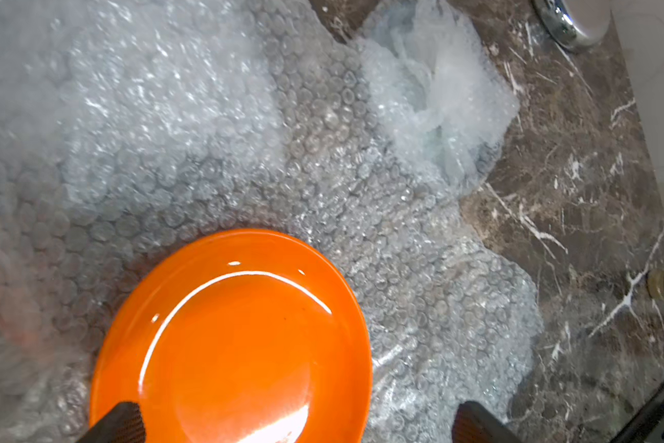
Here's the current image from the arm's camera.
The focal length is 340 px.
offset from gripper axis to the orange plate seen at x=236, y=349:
33 millimeters left, 58 millimeters down
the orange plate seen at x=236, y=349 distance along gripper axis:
82 millimeters
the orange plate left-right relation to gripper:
left
